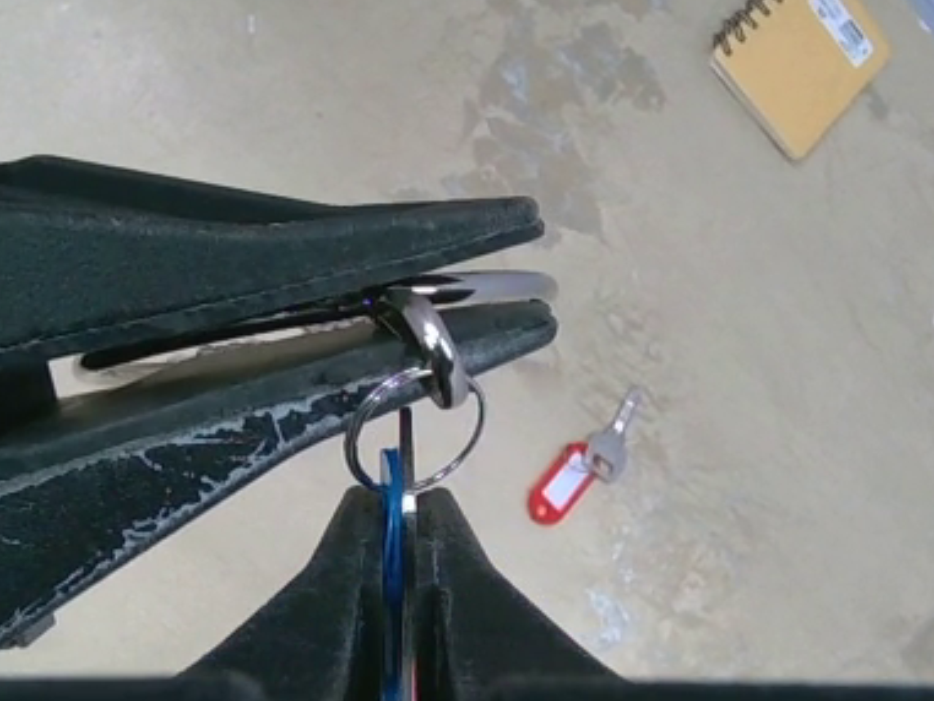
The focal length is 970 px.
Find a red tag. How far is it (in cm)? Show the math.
Pixel: (569, 476)
Edge pixels: (535, 517), (584, 459)
Size in the image = sqrt((584 - 535)^2 + (517 - 459)^2) = 76 px
Actual size ≈ 4.0 cm
Depth = focal length * actual size / size in the image = 970 * 4.0 / 76 = 51.1 cm
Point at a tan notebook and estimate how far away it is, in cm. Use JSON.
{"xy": [802, 47], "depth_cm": 55.2}
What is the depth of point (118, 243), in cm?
9.7
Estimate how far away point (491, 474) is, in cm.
48.6
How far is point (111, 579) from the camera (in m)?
0.429
